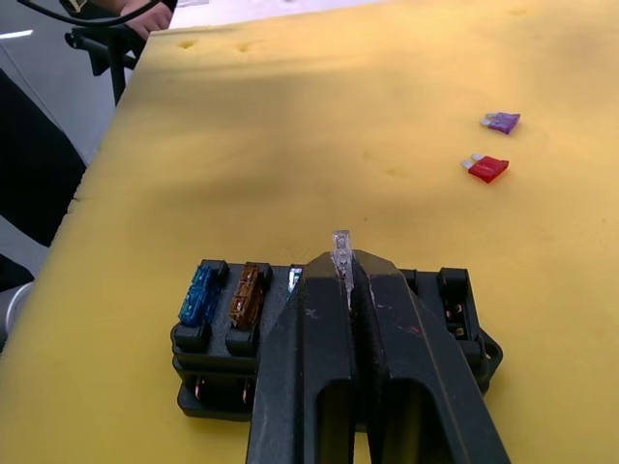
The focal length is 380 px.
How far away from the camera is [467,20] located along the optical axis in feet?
1.129

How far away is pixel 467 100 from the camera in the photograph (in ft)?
0.825

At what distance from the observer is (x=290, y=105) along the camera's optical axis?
0.846 feet

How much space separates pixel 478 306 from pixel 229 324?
0.305ft

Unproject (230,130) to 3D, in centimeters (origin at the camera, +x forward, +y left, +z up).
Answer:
(24.1, 5.0, 6.2)

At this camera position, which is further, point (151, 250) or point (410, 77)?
point (410, 77)

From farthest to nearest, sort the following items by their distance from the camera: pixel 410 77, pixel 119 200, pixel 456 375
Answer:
pixel 410 77, pixel 119 200, pixel 456 375

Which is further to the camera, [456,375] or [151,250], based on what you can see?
[151,250]

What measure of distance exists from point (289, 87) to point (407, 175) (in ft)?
0.404

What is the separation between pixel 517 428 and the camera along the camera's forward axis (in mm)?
116

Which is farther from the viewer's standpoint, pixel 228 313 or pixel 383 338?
pixel 228 313

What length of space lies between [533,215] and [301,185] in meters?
0.113

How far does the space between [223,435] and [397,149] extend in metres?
0.168

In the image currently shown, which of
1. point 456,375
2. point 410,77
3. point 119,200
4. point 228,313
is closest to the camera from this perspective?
point 456,375

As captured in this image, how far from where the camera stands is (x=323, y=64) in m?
0.298

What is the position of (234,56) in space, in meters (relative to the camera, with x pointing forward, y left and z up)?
(0.318, 0.063, 0.144)

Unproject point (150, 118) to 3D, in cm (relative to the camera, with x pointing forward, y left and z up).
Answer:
(25.9, 10.8, 7.5)

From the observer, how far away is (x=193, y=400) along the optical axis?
0.124 metres

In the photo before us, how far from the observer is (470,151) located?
21.5cm

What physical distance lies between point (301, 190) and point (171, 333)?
9.6 centimetres

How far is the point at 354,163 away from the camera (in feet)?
0.697

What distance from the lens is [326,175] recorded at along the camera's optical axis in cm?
20.7

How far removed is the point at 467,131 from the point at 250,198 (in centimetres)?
13.5
